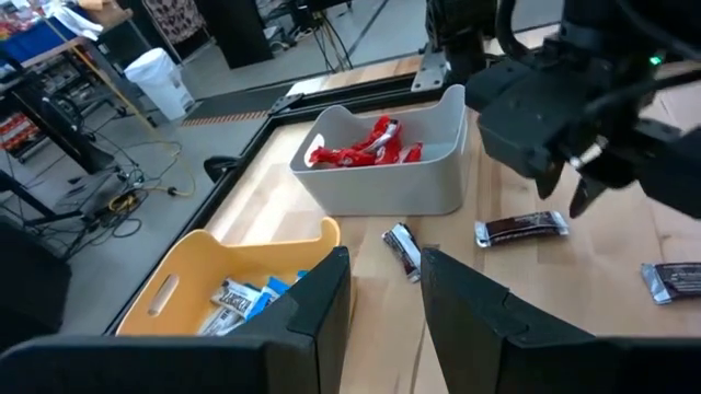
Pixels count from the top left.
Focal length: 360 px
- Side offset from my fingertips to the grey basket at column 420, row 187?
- 0.056 metres to the right
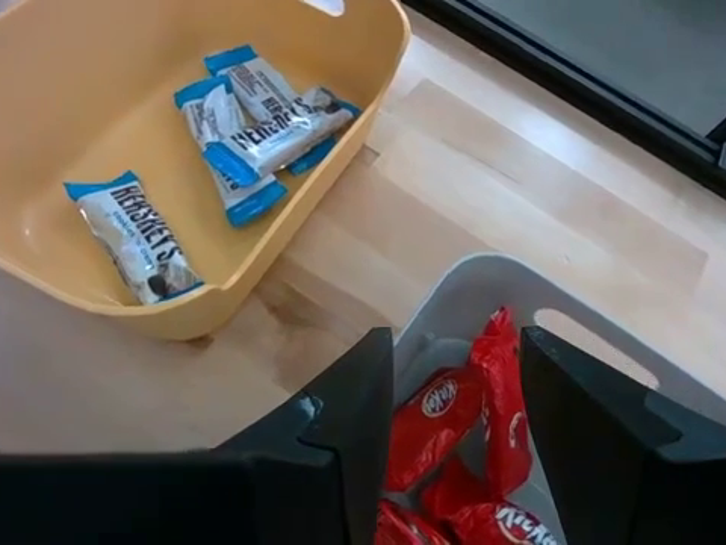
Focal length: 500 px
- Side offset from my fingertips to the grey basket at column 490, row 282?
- 0.017 metres to the right
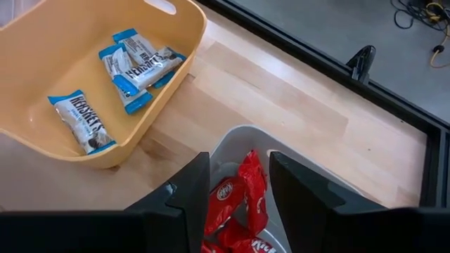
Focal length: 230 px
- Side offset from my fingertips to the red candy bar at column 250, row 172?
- 0.012 metres to the right
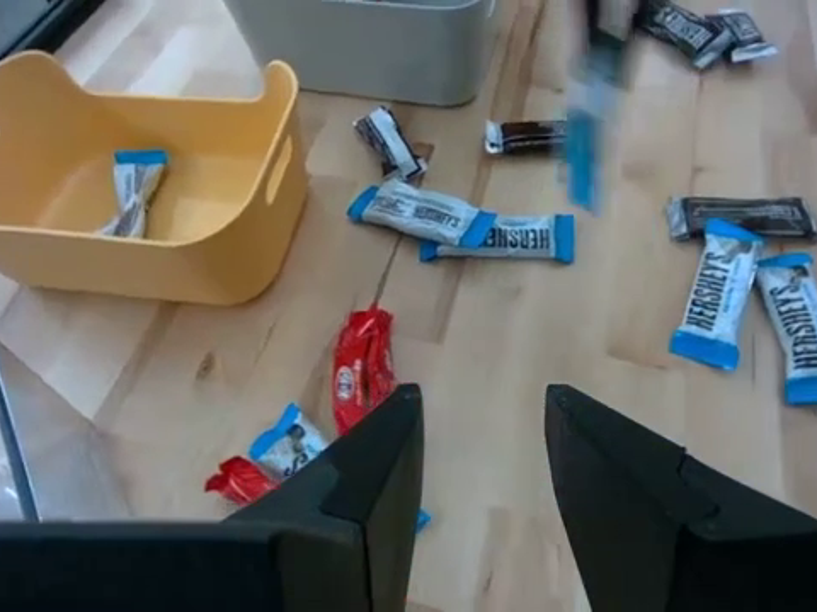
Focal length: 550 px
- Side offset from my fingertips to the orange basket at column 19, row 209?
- 0.281 metres to the left
